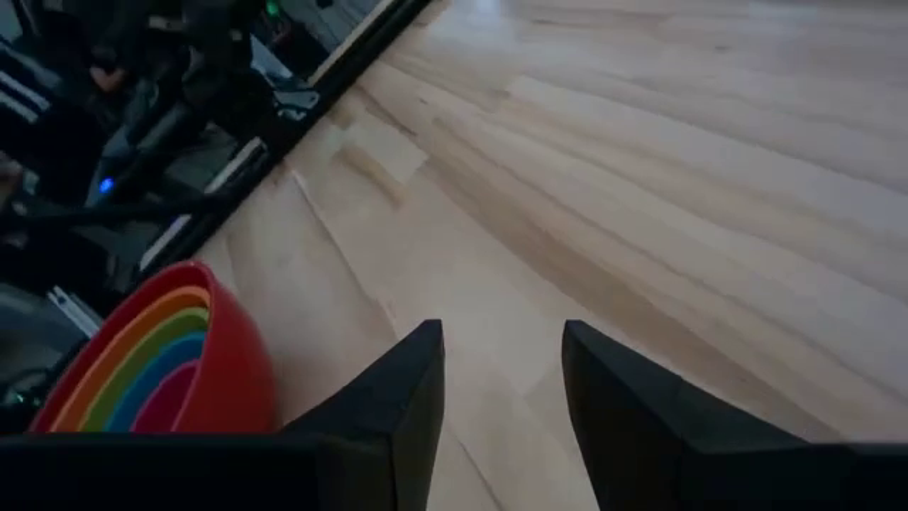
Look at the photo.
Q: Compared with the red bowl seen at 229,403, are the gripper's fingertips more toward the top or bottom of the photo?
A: top
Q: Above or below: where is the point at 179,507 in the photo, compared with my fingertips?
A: below
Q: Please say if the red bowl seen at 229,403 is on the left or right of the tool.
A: left
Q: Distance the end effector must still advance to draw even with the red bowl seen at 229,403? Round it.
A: roughly 16cm
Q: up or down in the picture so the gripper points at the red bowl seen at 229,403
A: down
